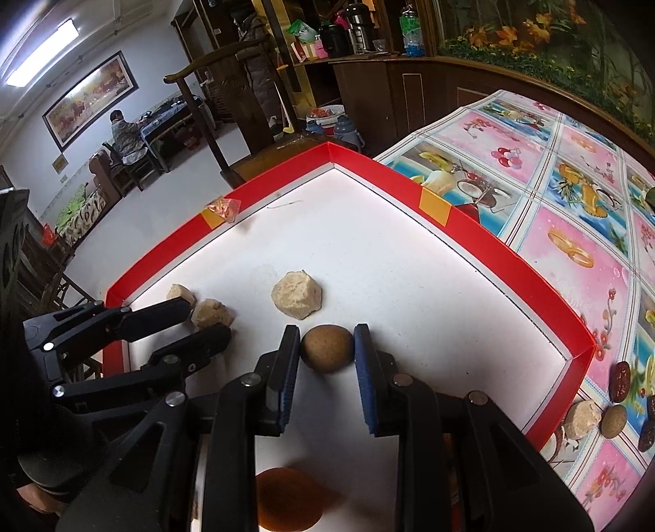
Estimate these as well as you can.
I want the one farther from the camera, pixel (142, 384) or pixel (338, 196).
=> pixel (338, 196)
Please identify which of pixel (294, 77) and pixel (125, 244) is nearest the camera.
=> pixel (294, 77)
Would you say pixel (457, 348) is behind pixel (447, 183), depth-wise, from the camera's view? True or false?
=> false
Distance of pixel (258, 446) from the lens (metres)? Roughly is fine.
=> about 0.10 m
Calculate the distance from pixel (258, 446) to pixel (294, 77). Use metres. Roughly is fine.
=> about 2.19 m
